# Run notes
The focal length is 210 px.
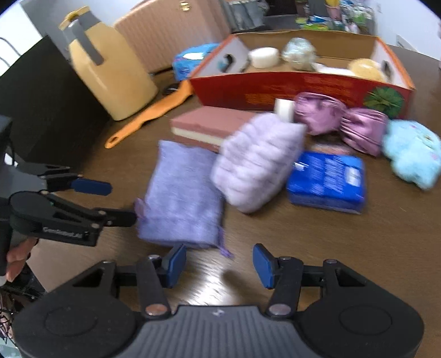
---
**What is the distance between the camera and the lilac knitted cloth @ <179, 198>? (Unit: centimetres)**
22.0

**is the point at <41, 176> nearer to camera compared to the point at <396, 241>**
no

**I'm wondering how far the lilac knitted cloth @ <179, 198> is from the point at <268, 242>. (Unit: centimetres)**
10.2

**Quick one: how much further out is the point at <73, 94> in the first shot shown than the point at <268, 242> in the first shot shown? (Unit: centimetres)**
20.9

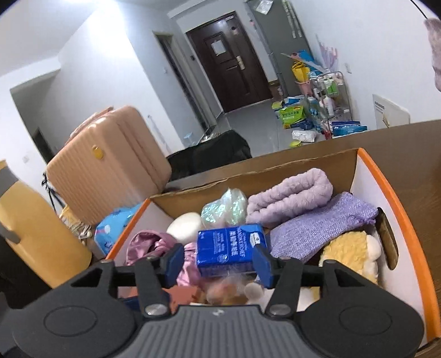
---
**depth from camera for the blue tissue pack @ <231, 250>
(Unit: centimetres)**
20.6

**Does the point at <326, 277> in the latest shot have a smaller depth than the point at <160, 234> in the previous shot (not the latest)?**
yes

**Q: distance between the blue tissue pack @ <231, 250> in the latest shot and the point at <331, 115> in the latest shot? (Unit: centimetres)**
182.3

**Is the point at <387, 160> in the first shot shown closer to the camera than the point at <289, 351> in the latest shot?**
no

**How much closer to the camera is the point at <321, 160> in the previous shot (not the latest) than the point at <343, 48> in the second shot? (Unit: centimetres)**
93.6

